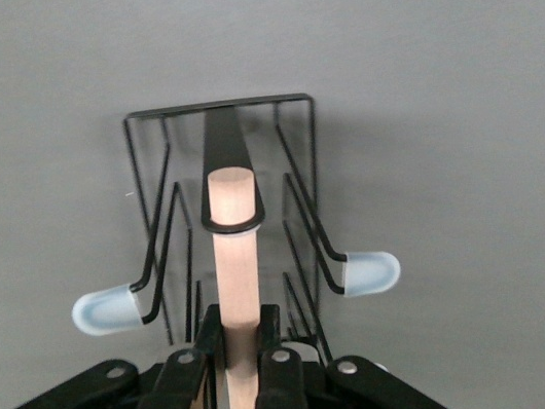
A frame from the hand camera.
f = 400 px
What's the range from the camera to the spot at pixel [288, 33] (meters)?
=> 0.273
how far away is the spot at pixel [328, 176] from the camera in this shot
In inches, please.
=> 12.4
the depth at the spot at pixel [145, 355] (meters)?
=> 0.376
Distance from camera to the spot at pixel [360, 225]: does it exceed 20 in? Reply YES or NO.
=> NO
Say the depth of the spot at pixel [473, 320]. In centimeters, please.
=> 38.2
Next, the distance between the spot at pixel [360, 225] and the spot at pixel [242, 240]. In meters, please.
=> 0.228
